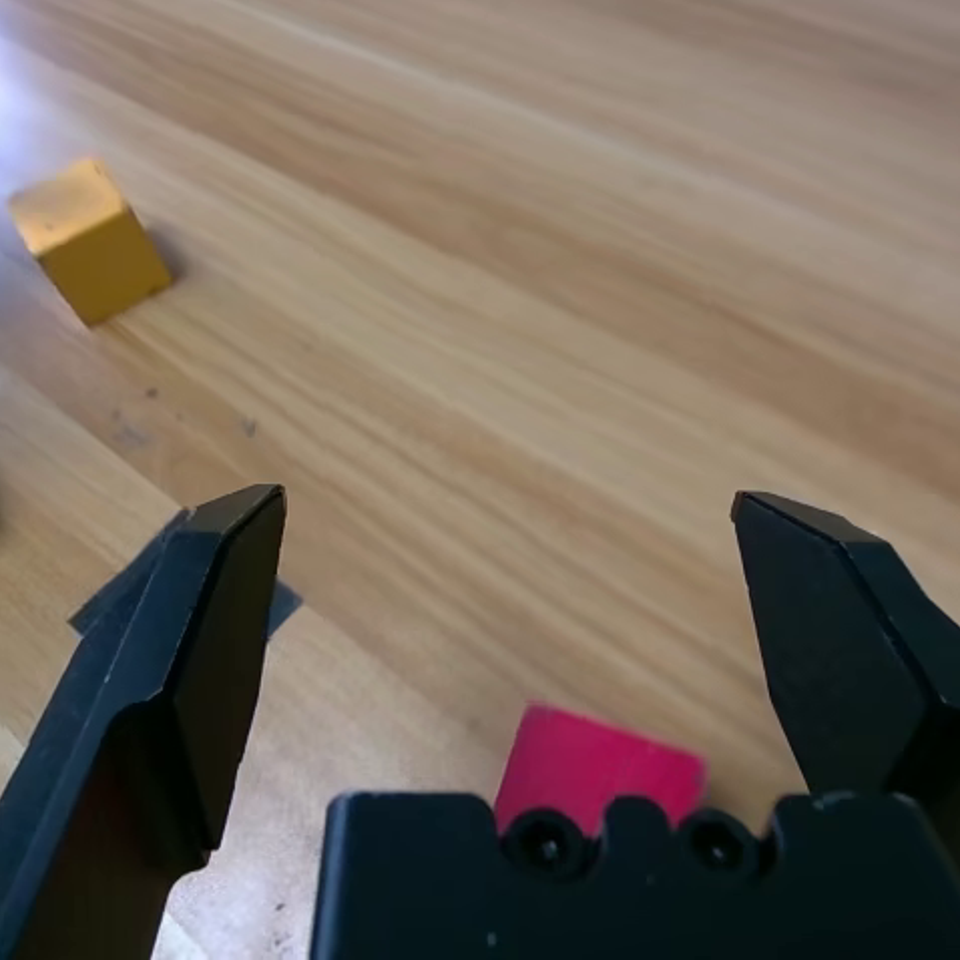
(1) Which direction, right or left as seen by the camera, moves the red block @ (571,764) horizontally farther from the yellow block @ (77,221)?
Solution: right
(2) If the only one of the yellow block @ (77,221) and the red block @ (571,764) left unmoved is the one nearest the lens, is the yellow block @ (77,221) left unmoved?
Solution: no
(3) If y counts upward from the bottom of the image, does min(y of the yellow block @ (77,221), y of the red block @ (571,764)) equal the y of the yellow block @ (77,221)?
Solution: no
(4) In a re-render with exponential distance fog, which would show weaker contrast, the yellow block @ (77,221) or the red block @ (571,764)?
Solution: the yellow block
(5) Which sideways nudge to the yellow block @ (77,221) is the risky one with the red block @ (571,764) nearby, right or left from the camera's view?
Solution: right
(6) In a top-to-bottom list of what's in the photo, would the yellow block @ (77,221) be placed ahead of the red block @ (571,764)?
Solution: yes
